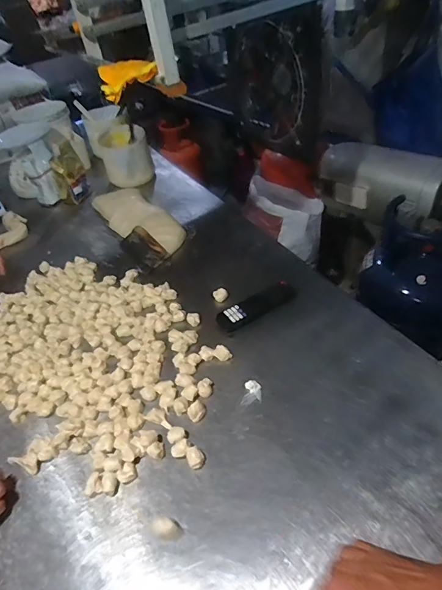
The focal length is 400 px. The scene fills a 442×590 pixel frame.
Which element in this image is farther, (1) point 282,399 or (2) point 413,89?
(2) point 413,89

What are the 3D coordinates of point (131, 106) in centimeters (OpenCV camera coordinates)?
(-53.4, -112.4, 240.2)

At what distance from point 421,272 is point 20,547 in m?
0.966

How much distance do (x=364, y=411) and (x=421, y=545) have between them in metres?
0.180

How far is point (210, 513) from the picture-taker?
543 millimetres

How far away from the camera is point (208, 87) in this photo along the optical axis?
255.2cm

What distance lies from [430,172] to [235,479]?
41.39 inches

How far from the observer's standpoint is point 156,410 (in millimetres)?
660

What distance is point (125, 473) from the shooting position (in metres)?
0.592

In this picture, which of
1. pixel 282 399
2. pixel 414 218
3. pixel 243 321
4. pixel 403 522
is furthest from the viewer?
pixel 414 218

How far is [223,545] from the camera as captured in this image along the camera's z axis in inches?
20.04

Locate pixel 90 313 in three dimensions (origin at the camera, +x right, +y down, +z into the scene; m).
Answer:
(-0.275, 0.038, 0.845)

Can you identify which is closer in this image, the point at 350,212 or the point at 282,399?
the point at 282,399

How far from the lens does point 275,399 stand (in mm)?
649

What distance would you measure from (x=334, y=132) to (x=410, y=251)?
0.805 meters

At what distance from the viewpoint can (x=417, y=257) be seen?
101.3cm

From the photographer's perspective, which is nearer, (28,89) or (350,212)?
(350,212)

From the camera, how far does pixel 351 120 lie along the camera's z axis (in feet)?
4.876

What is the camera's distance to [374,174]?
1257 mm

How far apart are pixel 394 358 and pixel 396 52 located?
3.668ft

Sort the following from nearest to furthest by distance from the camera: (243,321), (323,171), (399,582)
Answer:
1. (399,582)
2. (243,321)
3. (323,171)

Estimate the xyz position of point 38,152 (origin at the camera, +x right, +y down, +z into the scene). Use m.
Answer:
(-0.545, -0.423, 1.200)

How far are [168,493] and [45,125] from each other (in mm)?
1247
